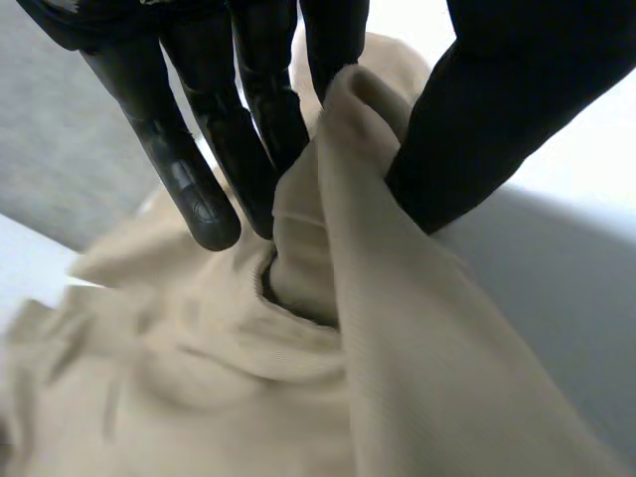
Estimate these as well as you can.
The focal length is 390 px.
straight-line distance point [32, 39] to point [89, 80] (cm) = 7.2
straight-line distance point [73, 188] to point [63, 231] (cm) = 7.2
straight-line distance point [81, 126] to point [8, 237] (cm) = 17.8
